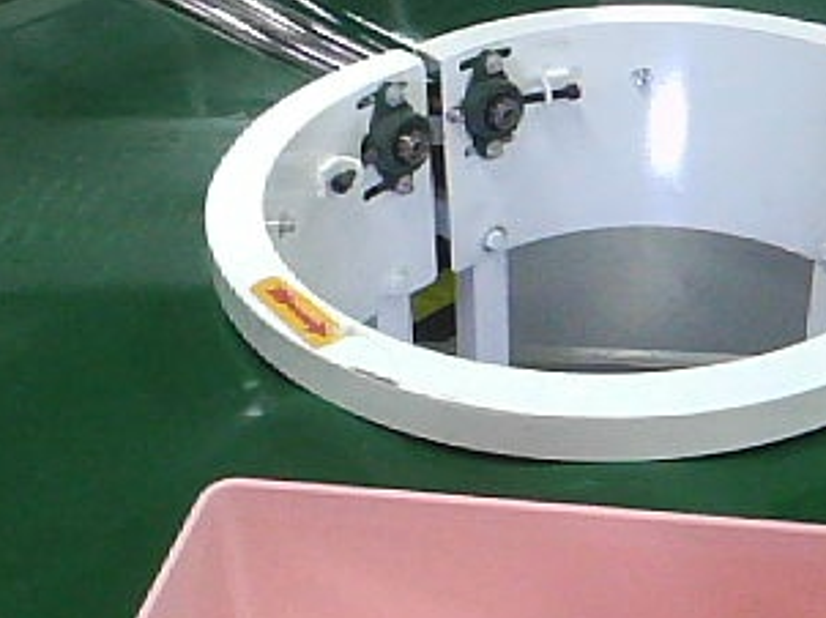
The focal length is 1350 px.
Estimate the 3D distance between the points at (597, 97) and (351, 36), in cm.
27.3
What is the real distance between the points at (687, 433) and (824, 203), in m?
0.56
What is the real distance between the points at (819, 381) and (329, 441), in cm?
28.9
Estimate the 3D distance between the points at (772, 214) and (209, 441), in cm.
67.6
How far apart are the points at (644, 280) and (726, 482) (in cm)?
164.2
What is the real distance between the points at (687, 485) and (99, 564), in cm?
32.1
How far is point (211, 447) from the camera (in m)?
0.80
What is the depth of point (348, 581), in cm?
62.9
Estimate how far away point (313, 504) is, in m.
0.61
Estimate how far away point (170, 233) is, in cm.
100.2
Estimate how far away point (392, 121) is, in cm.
115.7
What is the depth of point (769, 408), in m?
0.77
